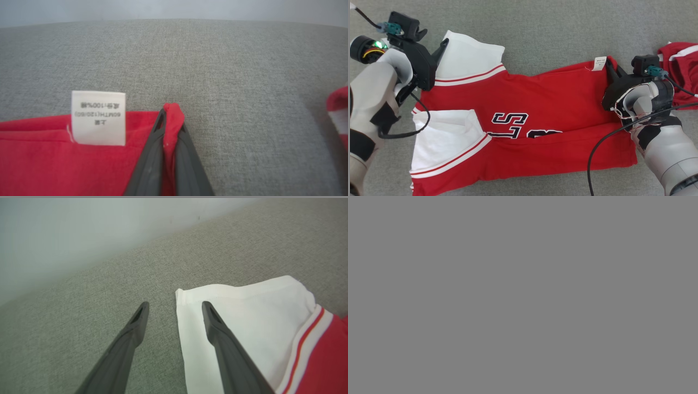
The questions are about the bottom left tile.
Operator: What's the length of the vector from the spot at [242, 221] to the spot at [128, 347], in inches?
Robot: It's about 10.7 inches.
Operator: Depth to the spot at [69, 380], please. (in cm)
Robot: I'd estimate 9.8 centimetres.
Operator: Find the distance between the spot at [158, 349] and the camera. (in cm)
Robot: The camera is 11.1 centimetres from the spot at [158, 349].
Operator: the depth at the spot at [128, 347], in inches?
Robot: Roughly 2.8 inches.
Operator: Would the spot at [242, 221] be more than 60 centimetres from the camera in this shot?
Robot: no
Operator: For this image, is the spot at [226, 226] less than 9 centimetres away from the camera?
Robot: no
